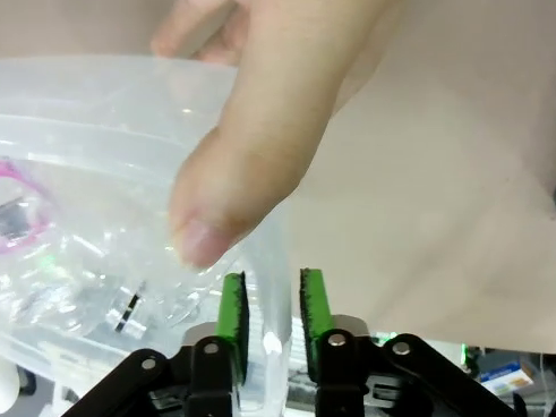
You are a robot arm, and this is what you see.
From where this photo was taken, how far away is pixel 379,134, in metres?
approximately 0.334 m
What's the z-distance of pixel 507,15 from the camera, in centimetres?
approximately 24.1 cm
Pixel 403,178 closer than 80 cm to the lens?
yes
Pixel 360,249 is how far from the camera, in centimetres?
approximately 43.6 cm
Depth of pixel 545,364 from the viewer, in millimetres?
approximately 2064 mm
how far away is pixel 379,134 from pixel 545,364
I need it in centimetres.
approximately 256.8 cm
